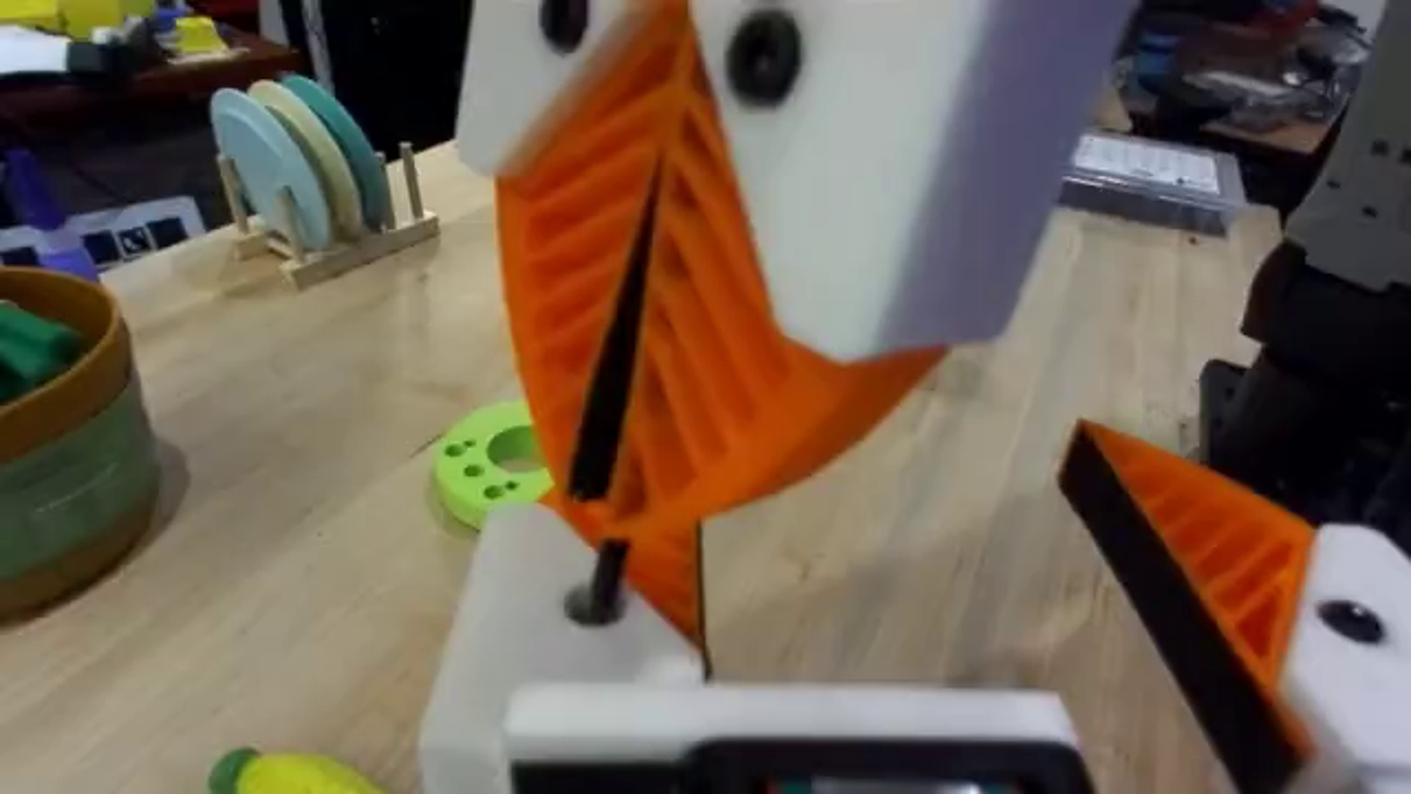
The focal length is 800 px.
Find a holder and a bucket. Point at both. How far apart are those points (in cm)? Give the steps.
Holder: at (362, 252), depth ≈ 59.3 cm
Bucket: at (65, 477), depth ≈ 31.4 cm
Difference in the image plane ≈ 14.1 cm
Depth difference = 59.3 − 31.4 = 27.9 cm
Distance = √(difference in the image plane² + depth difference²) = √(14.1² + 27.9²) = 31.3 cm
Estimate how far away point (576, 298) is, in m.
0.150
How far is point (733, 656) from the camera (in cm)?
34.0
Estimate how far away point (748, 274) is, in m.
0.118
